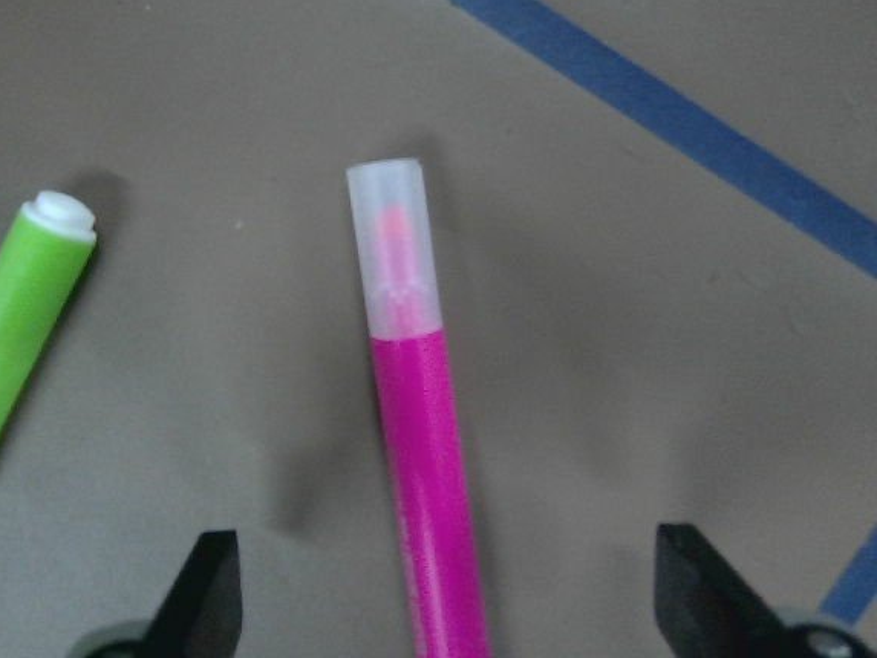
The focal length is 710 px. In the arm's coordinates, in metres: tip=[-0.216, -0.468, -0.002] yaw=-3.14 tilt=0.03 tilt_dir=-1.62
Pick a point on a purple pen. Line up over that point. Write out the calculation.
Purple pen: at (389, 202)
Going straight down, the gripper lands at: (444, 552)
Error right in the image ≈ -0.011 m
Error up in the image ≈ 0.078 m
Image right, in the arm's axes = (cos(yaw), sin(yaw)) = (cos(-3.14), sin(-3.14)) = (-1.000, -0.002)
Image up, in the arm's axes = (-sin(yaw), cos(yaw)) = (0.002, -1.000)
Move = error right * image right + error up * image up = -0.011 * (-1.000, -0.002) + 0.078 * (0.002, -1.000) = (0.011, -0.078) m
Target = tip + move = (-0.216, -0.468) + (0.011, -0.078) = (-0.205, -0.546) m
Distance to move = sqrt(0.011^2 + (-0.078)^2) = 0.079 m
Already lined up (within 0.02 m)? 0.079 >= 0.02, so no
